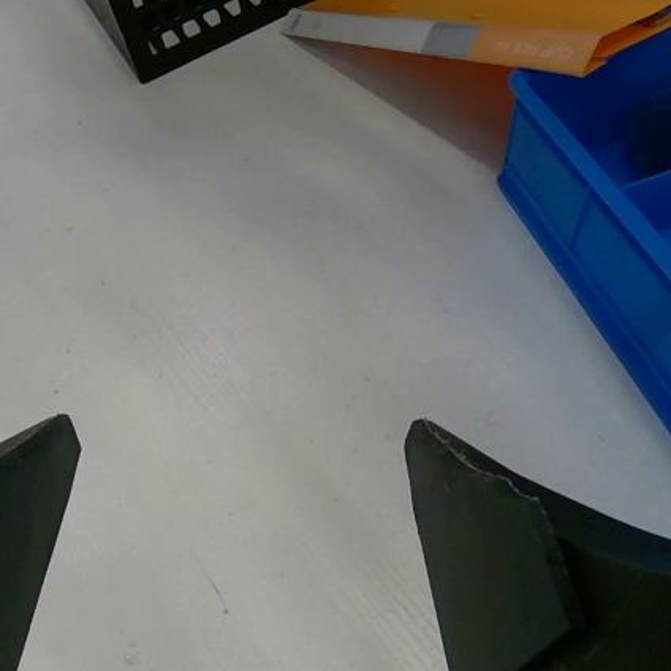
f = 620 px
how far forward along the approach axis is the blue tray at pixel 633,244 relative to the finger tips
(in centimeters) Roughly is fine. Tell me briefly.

Roughly 16 cm.

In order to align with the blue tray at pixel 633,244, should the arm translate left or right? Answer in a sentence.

I'd say right.

